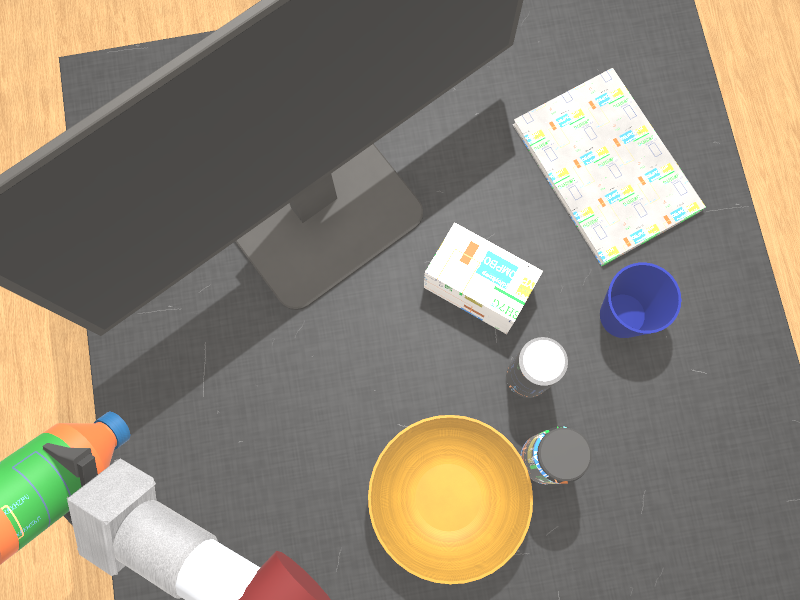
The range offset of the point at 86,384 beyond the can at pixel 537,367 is 88.8 cm.
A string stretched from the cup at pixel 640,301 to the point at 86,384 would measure 123.4 cm.
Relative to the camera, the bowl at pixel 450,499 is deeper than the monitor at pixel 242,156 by 21.6 cm.
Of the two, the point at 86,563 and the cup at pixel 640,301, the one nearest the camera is the cup at pixel 640,301.
